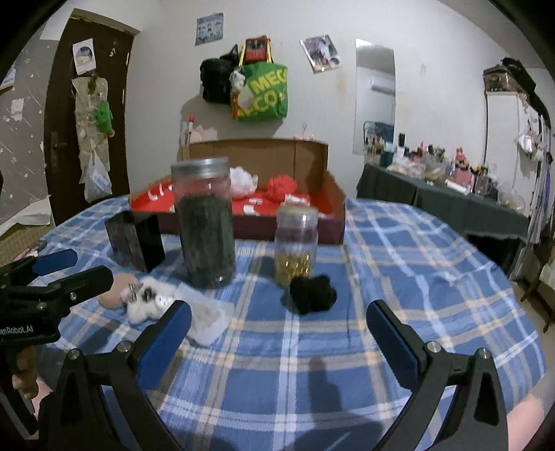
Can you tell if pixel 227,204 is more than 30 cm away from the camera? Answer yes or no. No.
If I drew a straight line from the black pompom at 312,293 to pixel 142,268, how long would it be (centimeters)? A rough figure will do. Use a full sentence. Measured point to point, the black pompom at 312,293 and pixel 142,268 are 20 cm apart.
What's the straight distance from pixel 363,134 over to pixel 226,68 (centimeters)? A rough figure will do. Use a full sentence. The actual distance between pixel 363,134 and pixel 226,68 is close to 95 cm.
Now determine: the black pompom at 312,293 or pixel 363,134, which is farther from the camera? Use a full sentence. Out of the black pompom at 312,293 and pixel 363,134, the one further from the camera is pixel 363,134.
